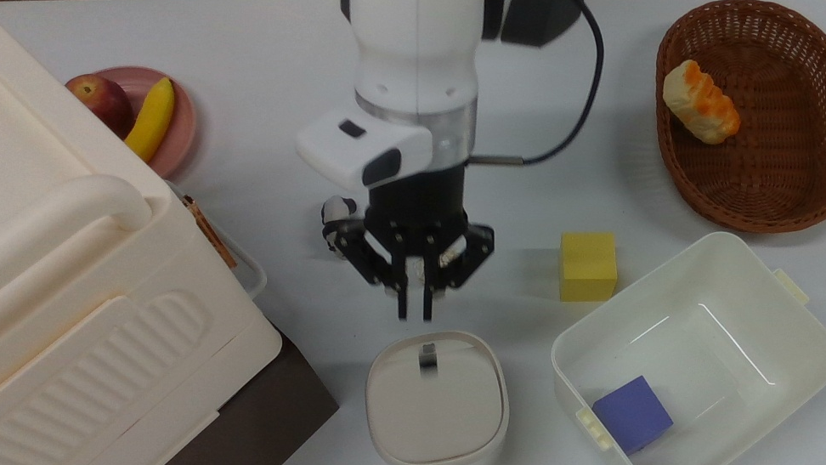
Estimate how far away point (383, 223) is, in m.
0.611
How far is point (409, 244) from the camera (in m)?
0.624
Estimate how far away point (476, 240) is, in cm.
63.2
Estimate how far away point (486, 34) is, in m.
0.586
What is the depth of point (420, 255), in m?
0.633
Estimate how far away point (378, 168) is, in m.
0.510
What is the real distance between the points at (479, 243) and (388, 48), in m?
0.196
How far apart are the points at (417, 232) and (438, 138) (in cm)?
11.1
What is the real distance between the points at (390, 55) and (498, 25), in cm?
11.6
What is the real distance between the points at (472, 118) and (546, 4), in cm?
10.0
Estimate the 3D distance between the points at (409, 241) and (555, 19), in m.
0.209
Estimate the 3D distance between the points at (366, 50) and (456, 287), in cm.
23.0
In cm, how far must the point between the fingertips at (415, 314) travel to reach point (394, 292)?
3.7
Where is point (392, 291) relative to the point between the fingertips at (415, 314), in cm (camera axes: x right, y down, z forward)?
-1.6, -2.2, -2.9
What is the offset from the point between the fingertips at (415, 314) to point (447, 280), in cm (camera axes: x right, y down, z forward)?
3.3, -3.1, -3.6
